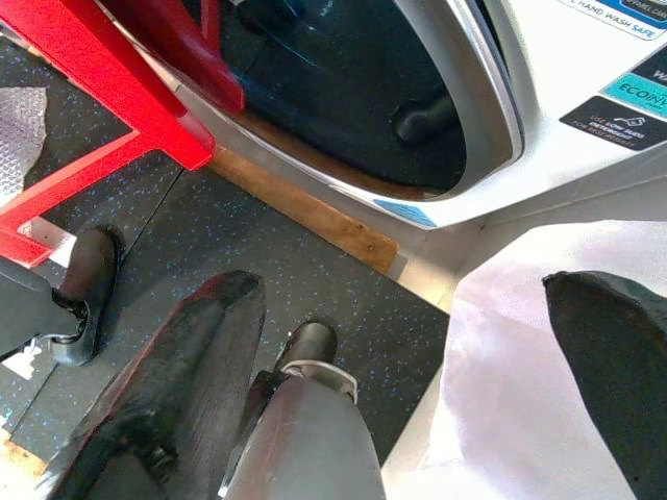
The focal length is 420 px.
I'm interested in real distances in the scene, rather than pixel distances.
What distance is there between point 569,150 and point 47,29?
42.7cm

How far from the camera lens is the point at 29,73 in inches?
25.94

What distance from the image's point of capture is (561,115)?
24.4 centimetres

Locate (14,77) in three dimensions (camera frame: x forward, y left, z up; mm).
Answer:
(658, 504, 261)

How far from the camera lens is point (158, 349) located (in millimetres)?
65

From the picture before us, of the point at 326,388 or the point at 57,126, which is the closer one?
the point at 326,388

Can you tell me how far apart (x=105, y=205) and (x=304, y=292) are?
337 millimetres

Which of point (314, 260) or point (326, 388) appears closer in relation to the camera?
point (326, 388)

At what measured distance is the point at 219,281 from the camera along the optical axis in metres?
0.086

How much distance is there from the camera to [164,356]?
0.063 metres

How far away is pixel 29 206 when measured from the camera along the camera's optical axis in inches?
20.76

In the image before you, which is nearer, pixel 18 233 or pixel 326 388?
pixel 326 388

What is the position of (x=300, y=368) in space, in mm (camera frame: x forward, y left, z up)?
(368, 30, -109)

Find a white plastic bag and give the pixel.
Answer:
[499,376]

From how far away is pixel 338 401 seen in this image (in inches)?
11.45

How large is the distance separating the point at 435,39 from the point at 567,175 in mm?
173

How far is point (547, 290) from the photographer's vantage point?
10.3cm

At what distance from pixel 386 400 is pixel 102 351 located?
1.451 feet
